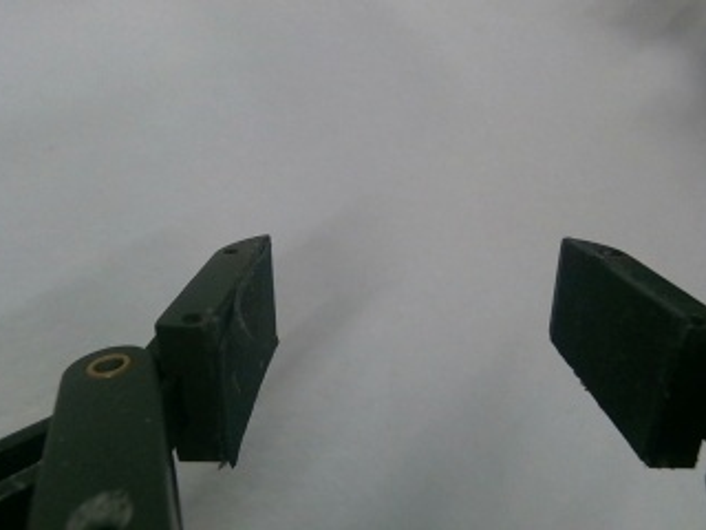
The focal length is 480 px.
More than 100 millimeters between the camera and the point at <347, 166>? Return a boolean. True
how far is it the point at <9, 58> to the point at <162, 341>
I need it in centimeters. 14.2 centimeters
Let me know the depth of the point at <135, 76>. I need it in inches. 6.7 inches
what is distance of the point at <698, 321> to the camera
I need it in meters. 0.066 meters
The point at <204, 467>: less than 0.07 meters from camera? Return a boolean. False
